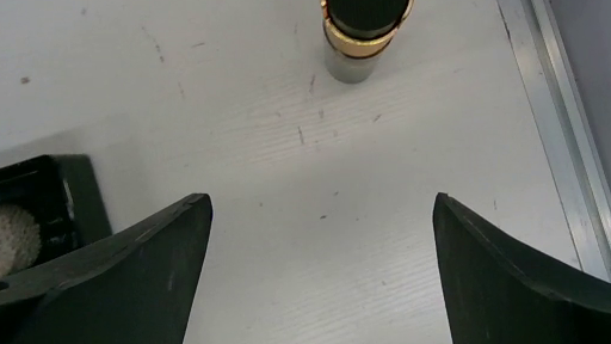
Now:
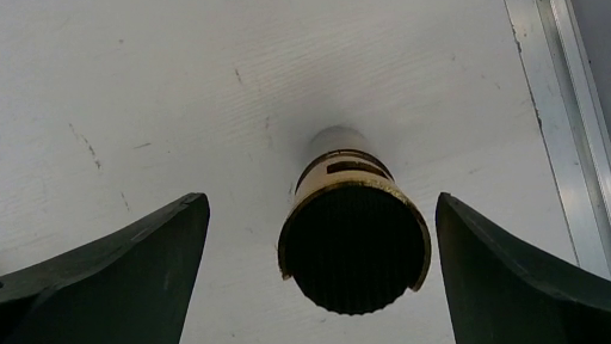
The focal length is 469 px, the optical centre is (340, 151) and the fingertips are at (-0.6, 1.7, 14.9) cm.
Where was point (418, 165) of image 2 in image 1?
[413, 64]
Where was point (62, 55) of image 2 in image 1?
out of view
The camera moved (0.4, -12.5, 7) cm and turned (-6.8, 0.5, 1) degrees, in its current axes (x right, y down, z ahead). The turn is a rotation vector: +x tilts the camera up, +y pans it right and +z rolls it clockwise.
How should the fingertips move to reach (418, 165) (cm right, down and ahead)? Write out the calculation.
Match in image 1: (413, 64)
Lens distortion: small
Without the rotation = (413, 64) rotated by (6.8, -0.5, -1) degrees = (409, 4)
Disparity in y = 4 - 165 = -161 px
Pixels from centre = 4 - 151 = -147 px
Depth = (focal length × move down - pixels from centre × move ahead) / disparity = (469 × (-12.5) - (-147) × 7) / (-161) = (-5862.5 - (-1029)) / (-161) = -4833.5 / (-161) = 30.0 cm
Right of the camera = (x - centre x) × depth / focal length = (418 - 340) × 30.0 / 469 = 5.0 cm
Down from the camera = (y - centre y) × depth / focal length = (165 - 151) × 30.0 / 469 = 0.9 cm
Offset = (right, down, depth) - fingertips = (5.0, 0.9, 30.0) - (-0.6, 1.7, 14.9) = (5.6, -0.8, 15.1) cm
Would the fingertips close on that exact spot? no
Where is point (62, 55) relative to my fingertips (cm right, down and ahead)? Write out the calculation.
Match in image 1: out of view, so can't triangulate
Depth ≈ 28.6 cm
Right of the camera ≈ -17.2 cm
Down from the camera ≈ -5.9 cm
Offset = (right, down, depth) - fingertips = (-17.2, -5.9, 28.6) - (-0.6, 1.7, 14.9) = (-16.6, -7.6, 13.7) cm
Would the fingertips close on that exact spot? no
